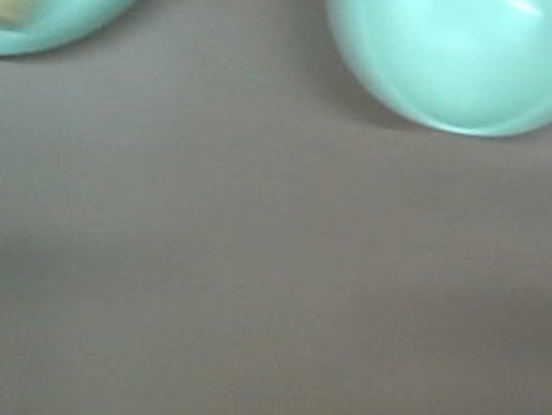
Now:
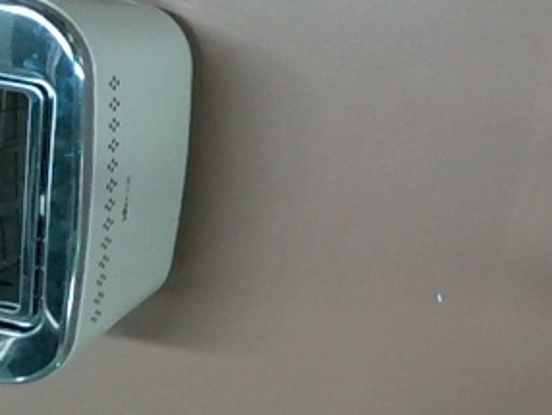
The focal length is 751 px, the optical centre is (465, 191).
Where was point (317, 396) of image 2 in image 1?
out of view
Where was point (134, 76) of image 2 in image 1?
out of view
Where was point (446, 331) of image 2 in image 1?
out of view
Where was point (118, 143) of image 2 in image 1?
out of view
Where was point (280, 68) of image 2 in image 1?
out of view
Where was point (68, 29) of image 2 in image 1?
out of view
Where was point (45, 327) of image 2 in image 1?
out of view
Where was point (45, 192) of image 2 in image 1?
out of view
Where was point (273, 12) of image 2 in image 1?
out of view
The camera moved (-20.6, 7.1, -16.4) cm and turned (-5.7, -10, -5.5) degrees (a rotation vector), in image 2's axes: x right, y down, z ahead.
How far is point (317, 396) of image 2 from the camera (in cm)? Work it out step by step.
Same point in image 1: out of view, so can't triangulate
Depth ≈ 66.0 cm
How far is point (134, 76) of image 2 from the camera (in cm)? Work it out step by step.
Same point in image 1: out of view, so can't triangulate
Depth ≈ 48.9 cm
